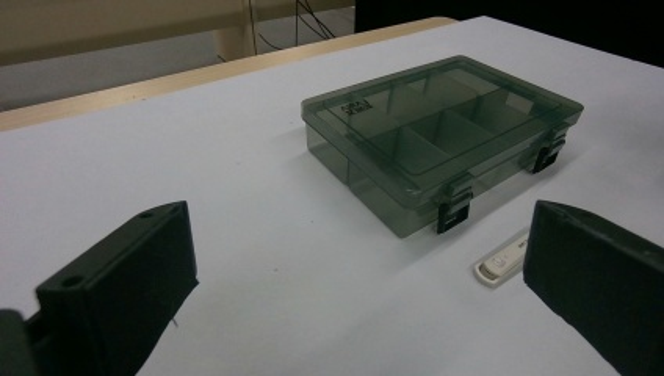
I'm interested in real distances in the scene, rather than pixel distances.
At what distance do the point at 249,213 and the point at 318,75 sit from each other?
0.238 m

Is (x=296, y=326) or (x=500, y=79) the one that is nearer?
(x=296, y=326)

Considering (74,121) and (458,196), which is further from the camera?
(74,121)

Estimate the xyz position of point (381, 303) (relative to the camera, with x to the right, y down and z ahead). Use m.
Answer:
(0.030, 0.067, 0.196)

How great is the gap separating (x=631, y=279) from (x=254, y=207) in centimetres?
22.0

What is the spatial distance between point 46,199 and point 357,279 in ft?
0.778

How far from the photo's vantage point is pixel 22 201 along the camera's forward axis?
0.812ft

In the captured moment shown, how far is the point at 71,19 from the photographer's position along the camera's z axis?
49.14 inches

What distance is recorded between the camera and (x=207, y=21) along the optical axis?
1.524 meters

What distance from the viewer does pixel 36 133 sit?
0.314 meters

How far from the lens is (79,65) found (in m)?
2.000

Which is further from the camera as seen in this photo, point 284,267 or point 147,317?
point 284,267

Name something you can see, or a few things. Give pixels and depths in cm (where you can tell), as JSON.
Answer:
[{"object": "white stick", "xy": [500, 262], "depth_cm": 20.7}, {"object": "box", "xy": [439, 137]}]

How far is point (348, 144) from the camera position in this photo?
0.795ft

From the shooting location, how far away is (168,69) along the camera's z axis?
199.1 cm

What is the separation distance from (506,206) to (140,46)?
2607 mm

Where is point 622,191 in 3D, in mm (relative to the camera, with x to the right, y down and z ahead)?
(237, 4, 273)

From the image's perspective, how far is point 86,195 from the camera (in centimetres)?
25.6
